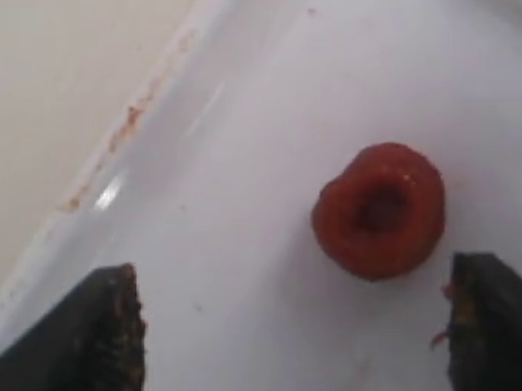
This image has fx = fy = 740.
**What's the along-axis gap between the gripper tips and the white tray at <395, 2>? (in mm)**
About 66 millimeters.

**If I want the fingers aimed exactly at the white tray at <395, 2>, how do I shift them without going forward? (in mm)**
Translate 24 millimeters to the right and 38 millimeters up.

